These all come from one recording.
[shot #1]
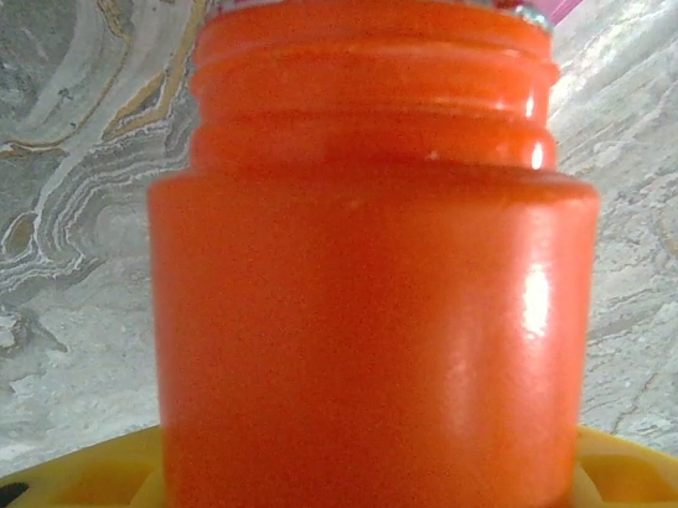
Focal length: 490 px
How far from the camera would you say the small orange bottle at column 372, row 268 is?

0.049 m

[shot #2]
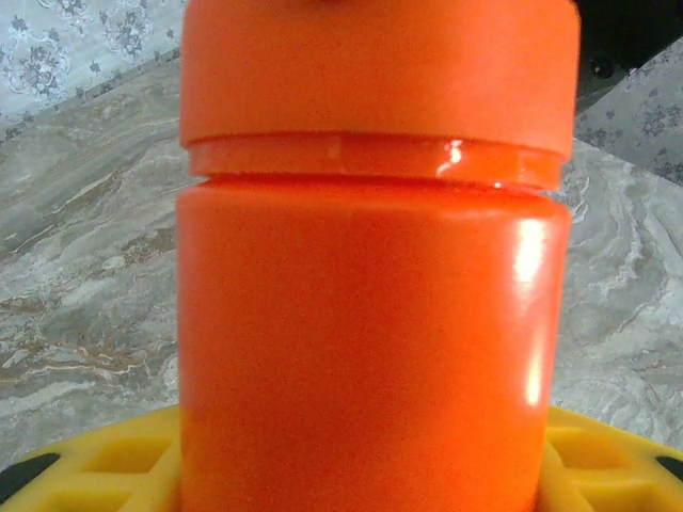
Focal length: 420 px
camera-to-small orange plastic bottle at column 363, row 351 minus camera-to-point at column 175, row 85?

-0.456 m

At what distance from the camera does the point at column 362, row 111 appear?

0.044 m

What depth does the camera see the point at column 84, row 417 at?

0.271 m

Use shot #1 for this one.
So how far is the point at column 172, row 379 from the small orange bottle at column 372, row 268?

0.030 m

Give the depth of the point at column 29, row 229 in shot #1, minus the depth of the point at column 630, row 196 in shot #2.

-0.379 m

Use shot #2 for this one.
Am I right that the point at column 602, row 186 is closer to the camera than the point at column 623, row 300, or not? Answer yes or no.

no

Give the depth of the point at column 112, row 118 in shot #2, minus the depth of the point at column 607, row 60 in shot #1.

0.353 m

